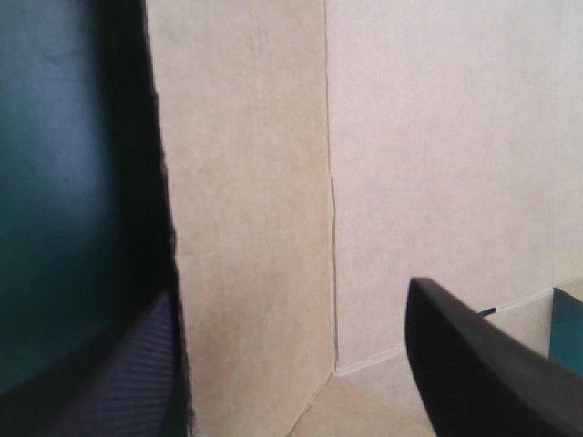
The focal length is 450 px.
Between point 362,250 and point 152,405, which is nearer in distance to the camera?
point 152,405

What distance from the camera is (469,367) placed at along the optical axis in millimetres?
83

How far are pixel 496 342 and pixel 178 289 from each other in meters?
0.074

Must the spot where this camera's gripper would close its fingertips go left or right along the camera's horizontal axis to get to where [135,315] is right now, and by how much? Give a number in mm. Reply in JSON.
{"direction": "left", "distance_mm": 34}

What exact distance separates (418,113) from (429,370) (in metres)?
0.145

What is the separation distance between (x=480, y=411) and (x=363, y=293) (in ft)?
0.441

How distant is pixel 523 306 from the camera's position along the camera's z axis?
284 millimetres

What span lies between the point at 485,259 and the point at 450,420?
18.6cm

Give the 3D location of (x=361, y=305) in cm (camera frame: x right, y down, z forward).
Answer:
(3.5, 5.2, 21.3)

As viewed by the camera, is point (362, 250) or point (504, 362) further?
point (362, 250)

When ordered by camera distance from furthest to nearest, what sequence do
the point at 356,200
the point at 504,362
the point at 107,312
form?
the point at 356,200, the point at 107,312, the point at 504,362

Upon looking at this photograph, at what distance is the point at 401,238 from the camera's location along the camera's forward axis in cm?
22.2

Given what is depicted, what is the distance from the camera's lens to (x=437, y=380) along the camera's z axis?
0.099m

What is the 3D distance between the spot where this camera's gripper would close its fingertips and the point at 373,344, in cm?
11.5

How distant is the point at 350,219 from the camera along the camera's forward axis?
0.667 feet

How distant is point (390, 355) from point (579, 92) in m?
0.206

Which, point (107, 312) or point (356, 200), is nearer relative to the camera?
point (107, 312)

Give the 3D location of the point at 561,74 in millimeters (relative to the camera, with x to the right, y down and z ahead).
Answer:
(166, -74, 276)

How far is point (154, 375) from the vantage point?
10.0 cm

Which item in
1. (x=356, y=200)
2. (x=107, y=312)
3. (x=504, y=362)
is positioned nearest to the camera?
(x=504, y=362)

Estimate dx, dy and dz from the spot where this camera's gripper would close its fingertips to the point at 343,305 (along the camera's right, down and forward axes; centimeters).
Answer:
(2.4, 1.9, 8.7)

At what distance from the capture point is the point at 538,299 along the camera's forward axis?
0.959ft

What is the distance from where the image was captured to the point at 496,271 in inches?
10.54

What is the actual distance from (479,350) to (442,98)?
0.557ft

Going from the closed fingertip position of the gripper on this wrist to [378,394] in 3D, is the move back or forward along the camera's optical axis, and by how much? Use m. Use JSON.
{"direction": "forward", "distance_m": 0.106}

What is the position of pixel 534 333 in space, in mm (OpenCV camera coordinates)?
(158, 89, 293)

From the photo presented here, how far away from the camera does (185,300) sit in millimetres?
118
